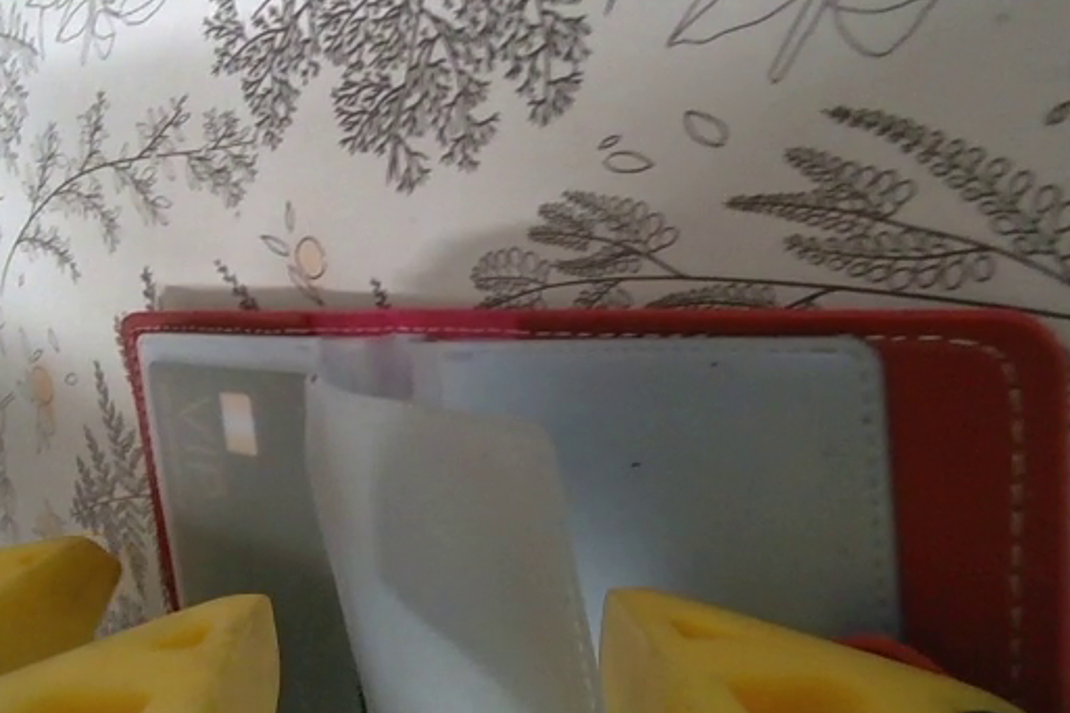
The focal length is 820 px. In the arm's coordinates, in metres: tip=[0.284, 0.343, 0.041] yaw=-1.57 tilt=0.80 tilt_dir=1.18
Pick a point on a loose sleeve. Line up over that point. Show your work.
Loose sleeve: at (445, 591)
Going straight down, the gripper lands at: (470, 610)
Gap right in the image ≈ -0.004 m
Gap up in the image ≈ 0.001 m
Image right, in the arm's axes = (cos(yaw), sin(yaw)) = (cos(-1.57), sin(-1.57)) = (0.001, -1.000)
Image up, in the arm's axes = (-sin(yaw), cos(yaw)) = (1.000, 0.001)
Move = gap right × image right + gap up × image up = -0.004 × (0.001, -1.000) + 0.001 × (1.000, 0.001) = (0.001, 0.004) m
New position = tip + move = (0.284, 0.343) + (0.001, 0.004) = (0.285, 0.347) m
Length of the move = √(0.001² + 0.004²) = 0.004 m
Lined up before the move (within 0.02 m)? 0.004 < 0.02, so yes
